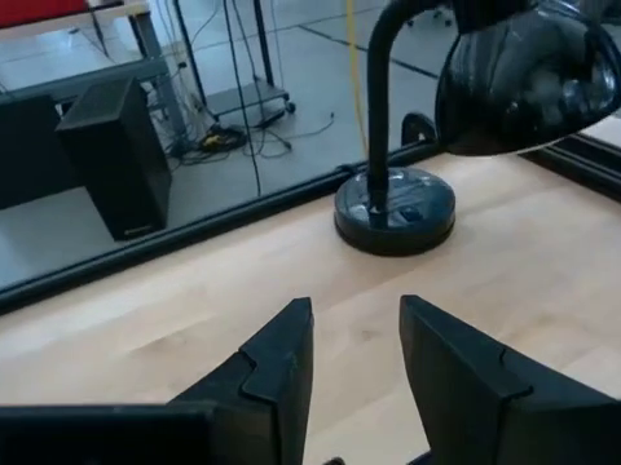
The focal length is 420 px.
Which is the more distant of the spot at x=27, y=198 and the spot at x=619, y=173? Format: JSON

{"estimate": "spot at x=27, y=198"}

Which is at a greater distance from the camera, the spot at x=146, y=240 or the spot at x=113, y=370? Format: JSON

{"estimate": "spot at x=146, y=240"}

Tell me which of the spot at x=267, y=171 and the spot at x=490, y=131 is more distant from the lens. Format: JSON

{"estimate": "spot at x=267, y=171"}

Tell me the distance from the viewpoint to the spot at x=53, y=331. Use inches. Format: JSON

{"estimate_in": 15.0}

